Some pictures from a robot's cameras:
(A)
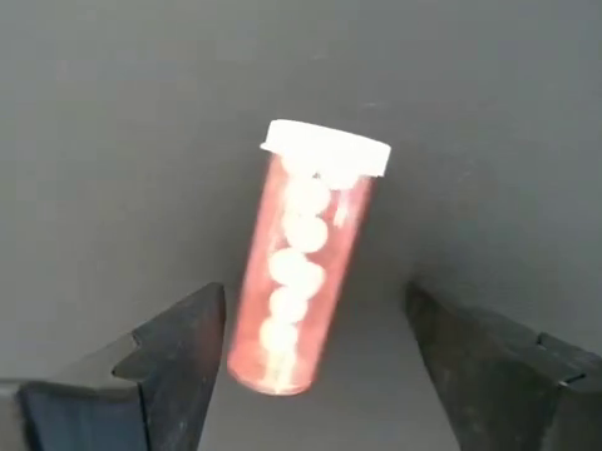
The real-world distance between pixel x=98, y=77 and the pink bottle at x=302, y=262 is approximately 7.8 centimetres.
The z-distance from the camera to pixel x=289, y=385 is 9.8 centimetres.
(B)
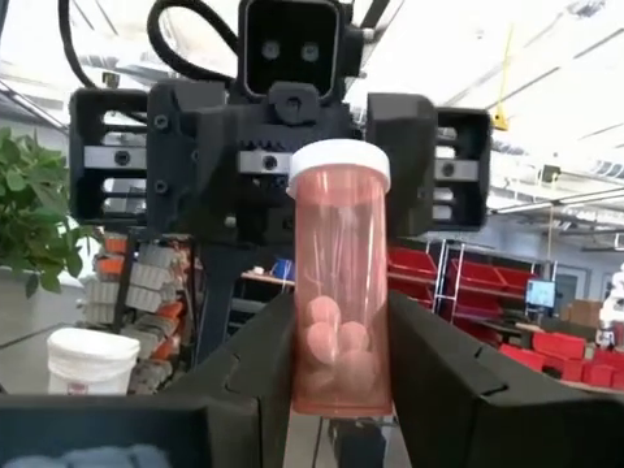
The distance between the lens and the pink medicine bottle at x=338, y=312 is 9.9 centimetres.
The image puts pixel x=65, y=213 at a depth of 42.6 centimetres.
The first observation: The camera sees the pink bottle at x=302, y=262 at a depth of 9.1 centimetres.
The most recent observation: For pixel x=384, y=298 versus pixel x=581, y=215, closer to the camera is pixel x=384, y=298.
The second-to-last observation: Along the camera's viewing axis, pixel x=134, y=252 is 11.6 centimetres out.
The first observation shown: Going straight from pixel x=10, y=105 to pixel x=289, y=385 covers 11.3 centimetres.
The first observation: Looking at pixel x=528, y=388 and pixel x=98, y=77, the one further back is pixel x=98, y=77.
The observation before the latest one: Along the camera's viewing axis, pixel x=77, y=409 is 4.1 centimetres out.
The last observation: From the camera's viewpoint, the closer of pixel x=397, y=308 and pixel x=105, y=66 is pixel x=397, y=308.
